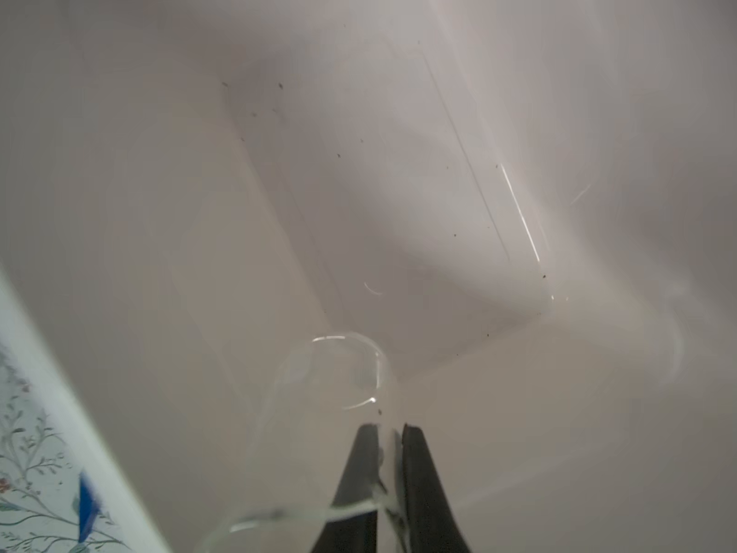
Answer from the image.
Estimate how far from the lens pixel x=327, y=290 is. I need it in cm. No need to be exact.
26 cm
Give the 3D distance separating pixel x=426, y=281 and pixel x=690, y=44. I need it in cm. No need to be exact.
19 cm
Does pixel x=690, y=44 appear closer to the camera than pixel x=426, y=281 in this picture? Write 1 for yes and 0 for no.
1
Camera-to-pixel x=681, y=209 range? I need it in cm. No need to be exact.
11 cm
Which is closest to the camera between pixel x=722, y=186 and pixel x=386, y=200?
pixel x=722, y=186
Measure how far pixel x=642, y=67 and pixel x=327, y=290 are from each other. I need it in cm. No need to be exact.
22 cm
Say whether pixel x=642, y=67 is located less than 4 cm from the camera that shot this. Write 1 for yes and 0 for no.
0
